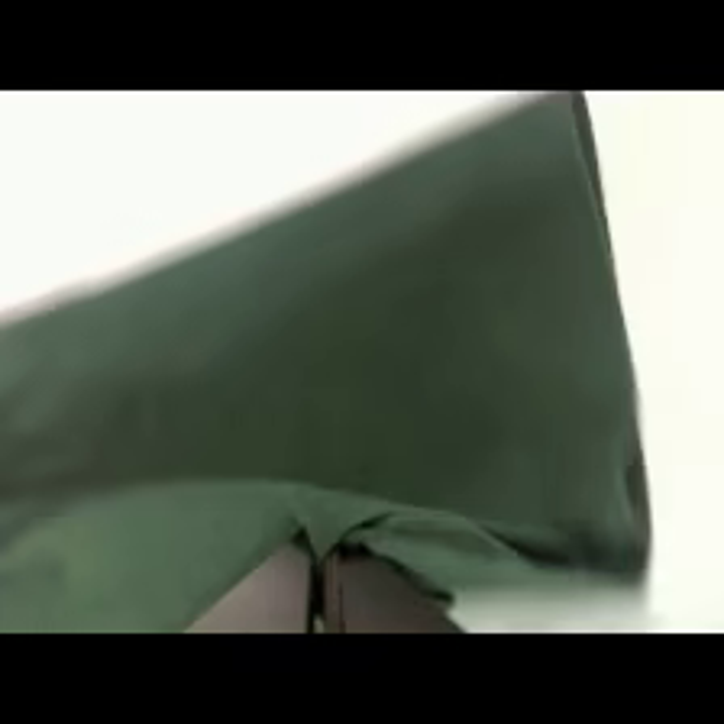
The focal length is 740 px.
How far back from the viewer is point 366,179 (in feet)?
0.982

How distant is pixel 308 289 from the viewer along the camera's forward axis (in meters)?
0.307

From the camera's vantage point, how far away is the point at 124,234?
394mm

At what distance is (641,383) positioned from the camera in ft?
0.806

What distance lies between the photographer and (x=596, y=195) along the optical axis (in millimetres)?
251

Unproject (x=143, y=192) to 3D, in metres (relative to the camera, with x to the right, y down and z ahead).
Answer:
(-0.088, -0.109, 0.384)

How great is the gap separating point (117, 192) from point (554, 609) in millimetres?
297

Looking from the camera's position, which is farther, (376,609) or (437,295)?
(437,295)

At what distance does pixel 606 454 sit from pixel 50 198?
1.108 ft

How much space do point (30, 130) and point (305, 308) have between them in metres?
0.240

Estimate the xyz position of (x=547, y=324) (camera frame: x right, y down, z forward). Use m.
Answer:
(0.082, -0.027, 0.261)

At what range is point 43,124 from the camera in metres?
0.429

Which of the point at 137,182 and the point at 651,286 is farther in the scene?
the point at 137,182

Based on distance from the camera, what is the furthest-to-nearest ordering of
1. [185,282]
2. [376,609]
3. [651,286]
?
[185,282], [651,286], [376,609]

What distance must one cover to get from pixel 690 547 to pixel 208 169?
10.26 inches

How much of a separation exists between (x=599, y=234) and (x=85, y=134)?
11.29 inches

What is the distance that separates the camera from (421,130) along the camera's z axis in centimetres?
28.6

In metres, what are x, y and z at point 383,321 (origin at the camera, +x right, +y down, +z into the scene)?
(0.027, -0.032, 0.292)

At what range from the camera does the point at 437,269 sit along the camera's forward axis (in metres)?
0.281

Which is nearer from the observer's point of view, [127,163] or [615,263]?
[615,263]

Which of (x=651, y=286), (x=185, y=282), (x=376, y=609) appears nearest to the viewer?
(x=376, y=609)

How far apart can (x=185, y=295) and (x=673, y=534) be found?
221mm

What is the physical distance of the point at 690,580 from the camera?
9.51 inches
